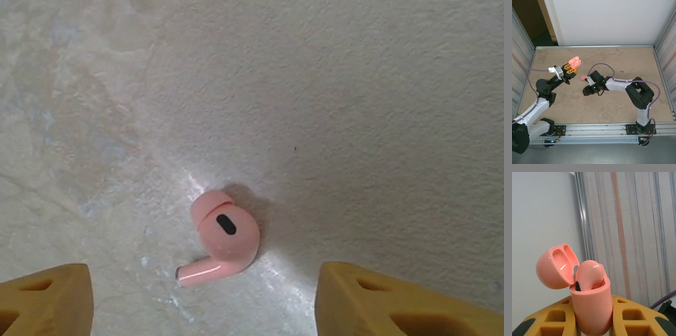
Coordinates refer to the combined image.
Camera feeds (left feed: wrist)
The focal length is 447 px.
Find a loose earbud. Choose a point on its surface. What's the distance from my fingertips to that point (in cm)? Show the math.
Where the fingertips would meet: at (205, 283), depth ≈ 9.4 cm
Loose earbud: at (222, 241), depth ≈ 11.7 cm
Forward = object depth - fingertip depth = 11.7 - 9.4 = 2.3 cm
Right of the fingertips ≈ 0.5 cm
Down from the fingertips ≈ -0.3 cm
Total distance = √(forward² + right² + down²) = √(2.3² + 0.5² + (-0.3)²) = 2.4 cm
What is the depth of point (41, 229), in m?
0.172
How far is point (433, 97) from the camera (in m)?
0.100
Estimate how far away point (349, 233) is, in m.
0.110
